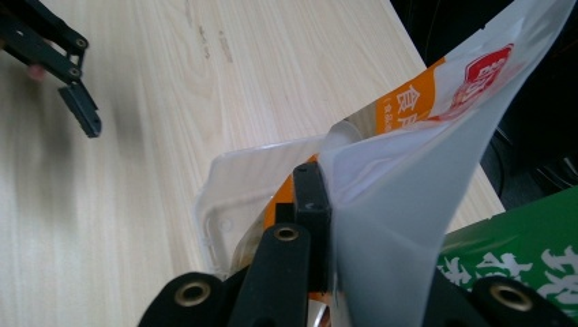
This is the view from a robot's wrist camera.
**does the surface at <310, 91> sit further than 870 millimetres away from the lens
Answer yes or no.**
no

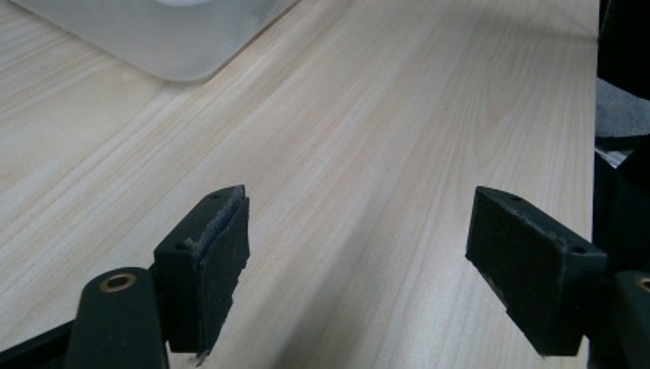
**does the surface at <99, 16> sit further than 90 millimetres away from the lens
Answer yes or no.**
yes

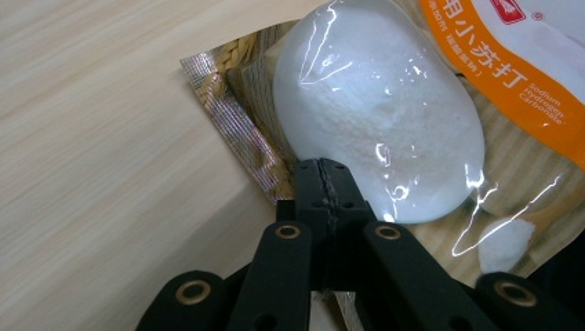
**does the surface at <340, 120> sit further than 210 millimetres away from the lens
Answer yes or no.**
no

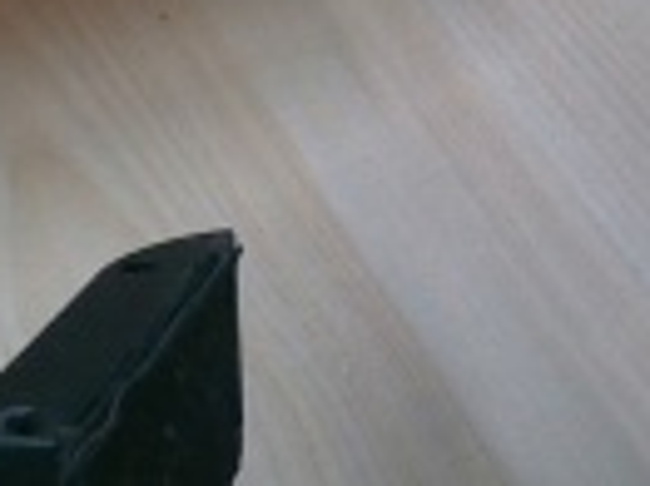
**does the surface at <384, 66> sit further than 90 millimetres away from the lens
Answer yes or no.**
yes

